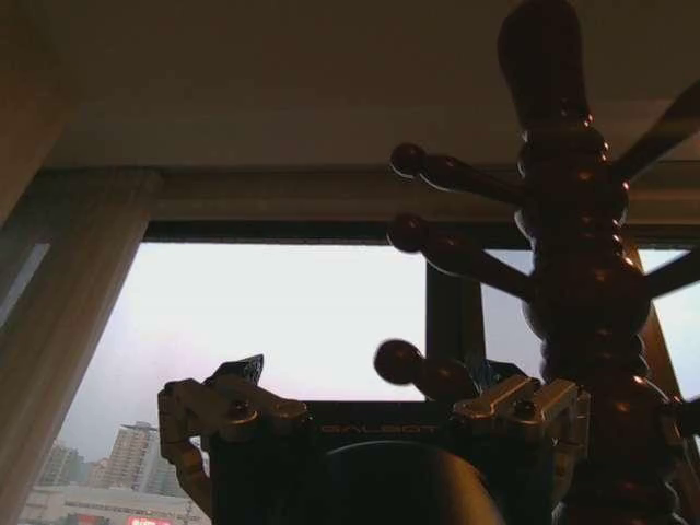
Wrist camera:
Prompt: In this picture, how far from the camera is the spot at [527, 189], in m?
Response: Approximately 0.348 m.

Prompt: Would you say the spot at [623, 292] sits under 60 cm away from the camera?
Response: Yes.

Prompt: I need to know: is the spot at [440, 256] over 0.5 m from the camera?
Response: No.

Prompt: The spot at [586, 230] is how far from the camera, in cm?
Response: 31.1 cm, roughly.

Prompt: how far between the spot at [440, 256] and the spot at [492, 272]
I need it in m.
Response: Somewhere around 0.039 m.

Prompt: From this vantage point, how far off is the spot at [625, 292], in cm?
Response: Somewhere near 28.2 cm.

